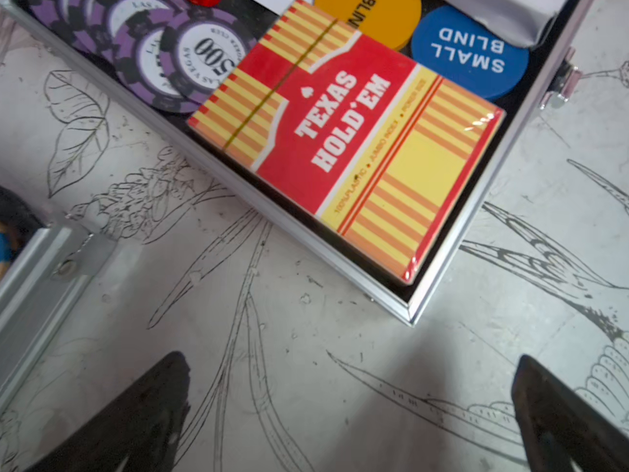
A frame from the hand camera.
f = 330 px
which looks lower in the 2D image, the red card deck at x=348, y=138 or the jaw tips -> The jaw tips are lower in the 2D image.
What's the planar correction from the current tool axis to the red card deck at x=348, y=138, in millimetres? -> Shift 1 millimetre to the left and 52 millimetres up.
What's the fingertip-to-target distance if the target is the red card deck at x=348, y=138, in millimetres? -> The red card deck at x=348, y=138 is 68 millimetres away.
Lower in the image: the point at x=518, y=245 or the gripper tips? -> In the image, the gripper tips appear lower than the point at x=518, y=245.
